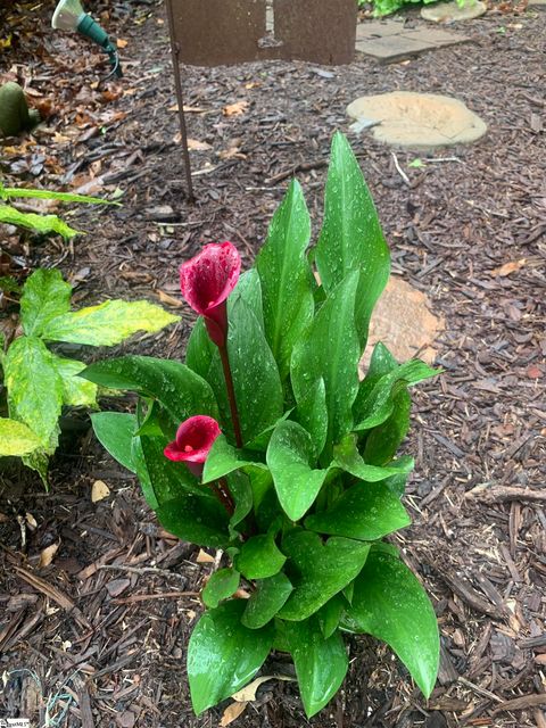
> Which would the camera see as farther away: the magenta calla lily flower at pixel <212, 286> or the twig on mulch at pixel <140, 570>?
twig on mulch
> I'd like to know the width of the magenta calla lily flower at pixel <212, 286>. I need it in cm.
4.1
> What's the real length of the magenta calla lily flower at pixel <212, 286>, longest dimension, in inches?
2.9
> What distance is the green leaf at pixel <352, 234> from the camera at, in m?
0.914
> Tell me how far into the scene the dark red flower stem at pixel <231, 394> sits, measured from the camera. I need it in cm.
80.2
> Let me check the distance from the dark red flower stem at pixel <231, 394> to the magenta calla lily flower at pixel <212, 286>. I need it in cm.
10.2
